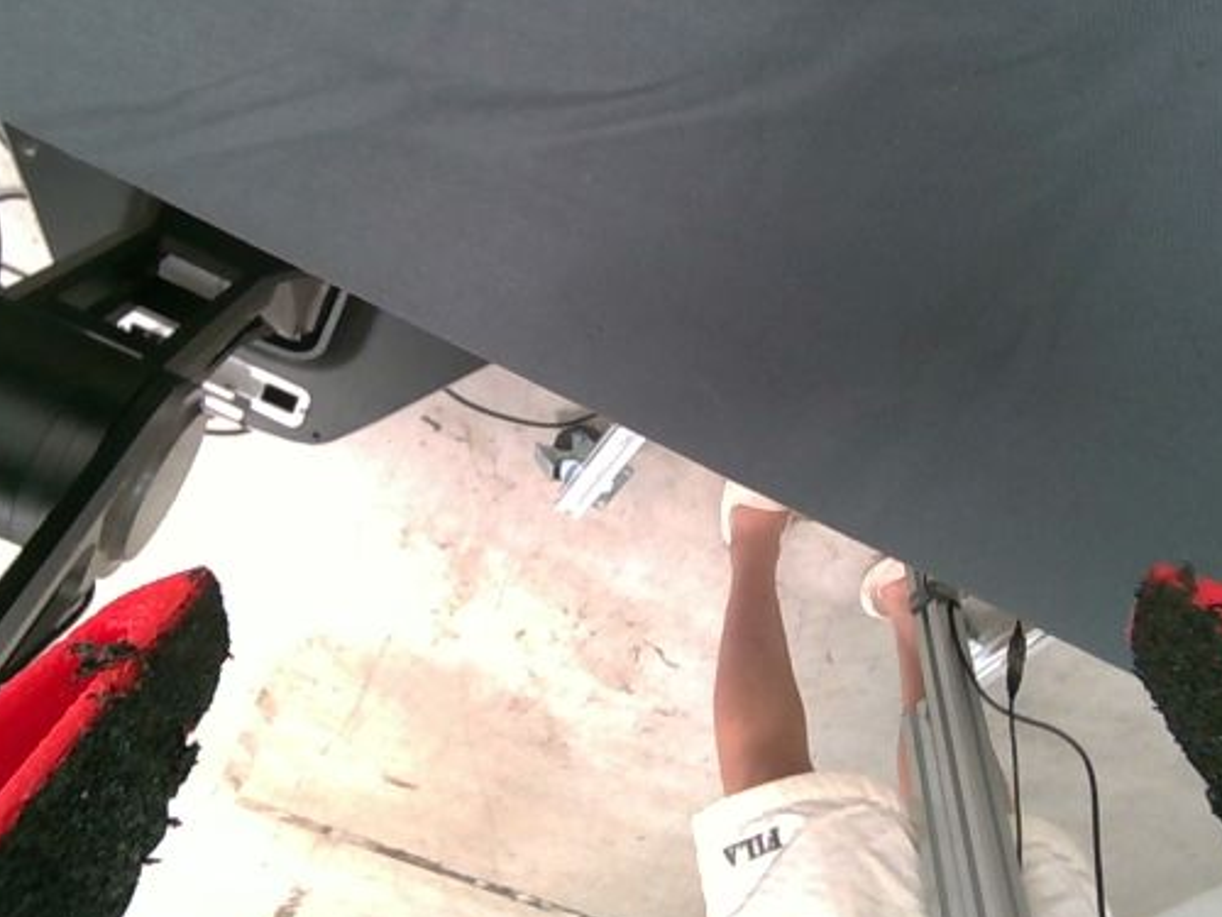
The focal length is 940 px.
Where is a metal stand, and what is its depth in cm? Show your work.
Pixel: (981, 913)
Edges: (915, 775), (994, 759)
Size in the image = √((994 - 915)² + (775 - 759)²) = 81 px
True size ≈ 8.0 cm
Distance from the camera = focal length × true size / size in the image = 940 × 8.0 / 81 = 92.8 cm
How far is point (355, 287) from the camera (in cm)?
25.8
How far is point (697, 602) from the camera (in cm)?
165.9
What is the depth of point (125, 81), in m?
0.23
